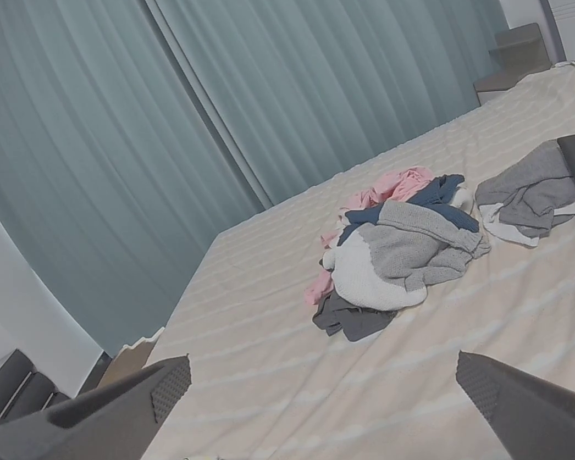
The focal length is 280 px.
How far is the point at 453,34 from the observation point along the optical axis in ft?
3.843

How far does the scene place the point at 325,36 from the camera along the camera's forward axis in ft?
3.821

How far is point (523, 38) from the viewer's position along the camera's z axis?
101.2cm

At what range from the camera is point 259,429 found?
0.361m

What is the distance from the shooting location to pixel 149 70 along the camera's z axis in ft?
3.966

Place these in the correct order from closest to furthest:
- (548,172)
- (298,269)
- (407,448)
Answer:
(407,448), (548,172), (298,269)

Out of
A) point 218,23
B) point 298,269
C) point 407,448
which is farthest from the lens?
point 218,23

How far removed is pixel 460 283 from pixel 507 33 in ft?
5.483

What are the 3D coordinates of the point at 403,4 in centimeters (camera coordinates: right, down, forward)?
(55.5, -111.8, 109.7)

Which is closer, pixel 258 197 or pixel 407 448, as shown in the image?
pixel 407 448

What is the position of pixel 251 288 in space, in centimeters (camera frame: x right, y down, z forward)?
(-9.6, 15.4, 74.9)

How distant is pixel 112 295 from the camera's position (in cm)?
169.4

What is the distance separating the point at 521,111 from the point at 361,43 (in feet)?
2.627

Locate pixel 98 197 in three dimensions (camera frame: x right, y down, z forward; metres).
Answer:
(-1.062, -0.170, 1.447)

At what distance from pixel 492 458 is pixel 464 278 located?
0.869 feet

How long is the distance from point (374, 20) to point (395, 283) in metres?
1.334

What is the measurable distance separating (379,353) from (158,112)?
55.83 inches

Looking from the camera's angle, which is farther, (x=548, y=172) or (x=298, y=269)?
(x=298, y=269)

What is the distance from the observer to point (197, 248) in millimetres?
1596

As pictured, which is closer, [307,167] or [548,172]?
[548,172]

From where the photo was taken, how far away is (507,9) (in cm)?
103.5

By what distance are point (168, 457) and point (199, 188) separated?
49.19 inches

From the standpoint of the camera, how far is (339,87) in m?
1.263
